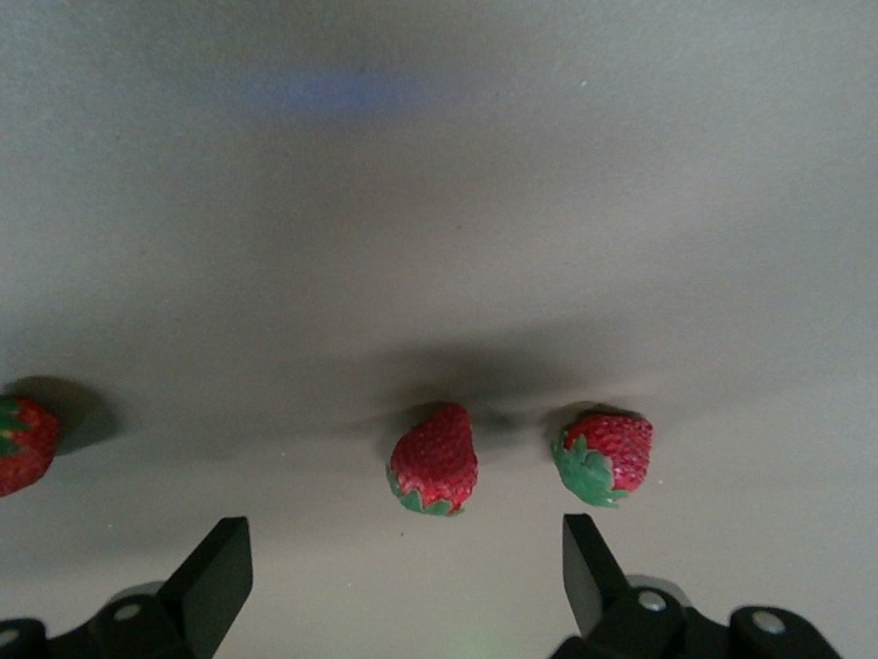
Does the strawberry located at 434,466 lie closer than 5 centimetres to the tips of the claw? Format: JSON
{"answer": true}

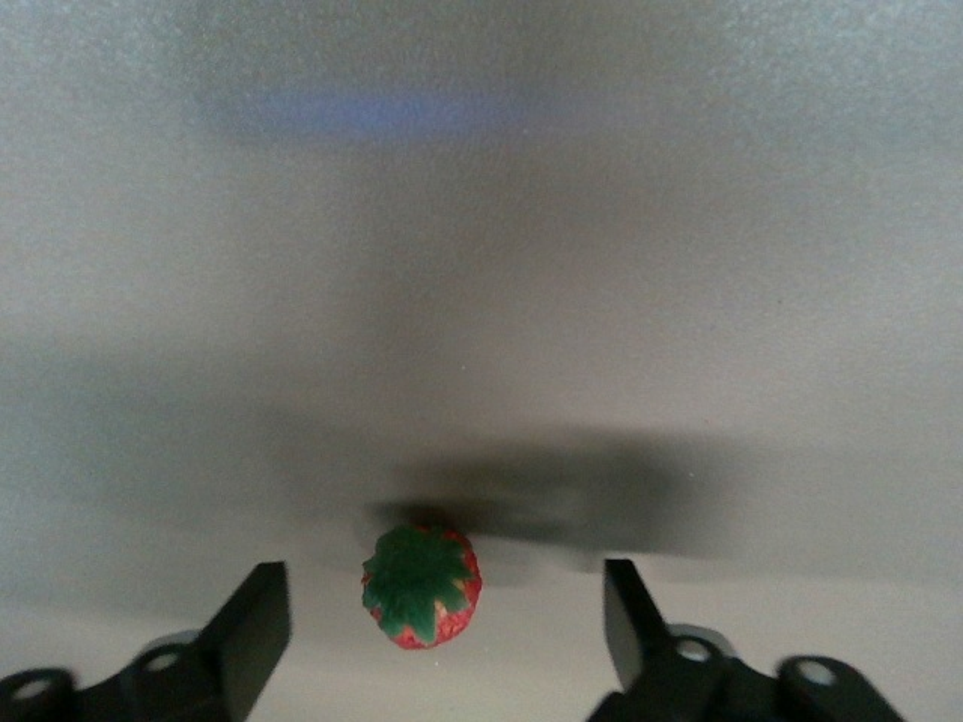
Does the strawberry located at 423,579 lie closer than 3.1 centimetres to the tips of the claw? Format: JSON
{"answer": true}

